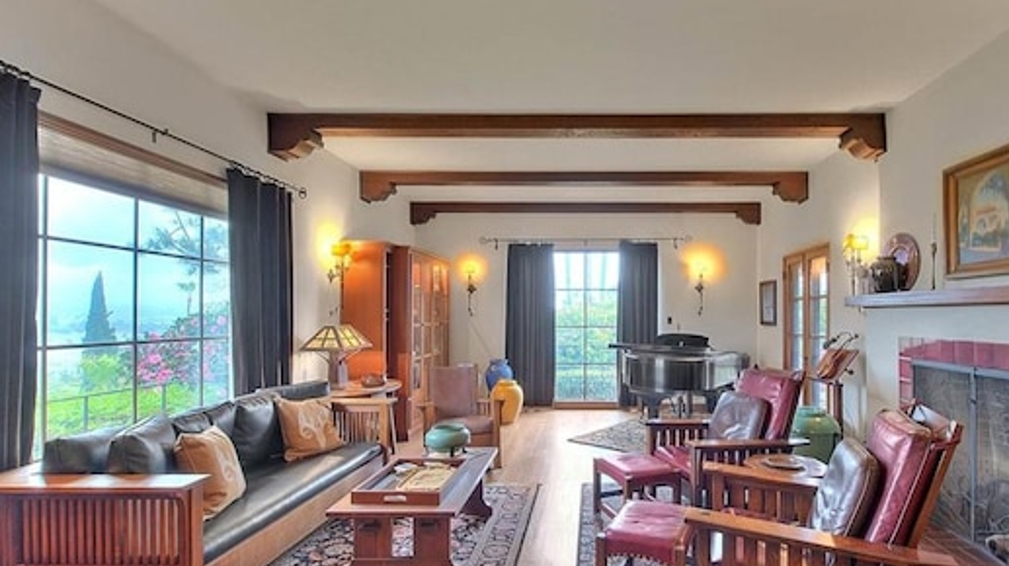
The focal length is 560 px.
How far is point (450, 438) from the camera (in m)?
3.771
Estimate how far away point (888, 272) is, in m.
3.963
